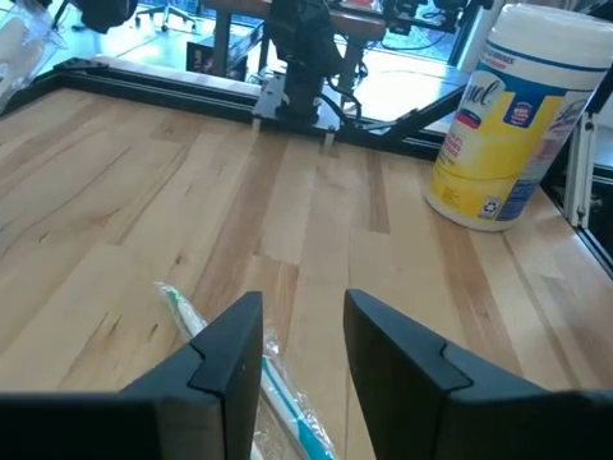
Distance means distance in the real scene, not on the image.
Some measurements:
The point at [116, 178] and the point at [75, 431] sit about 435 mm from each other.
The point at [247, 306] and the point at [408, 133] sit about 548 mm from each other.
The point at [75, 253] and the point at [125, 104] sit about 338 mm from each other.
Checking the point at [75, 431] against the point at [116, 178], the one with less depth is the point at [75, 431].
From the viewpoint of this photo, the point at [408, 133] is 596 mm away.
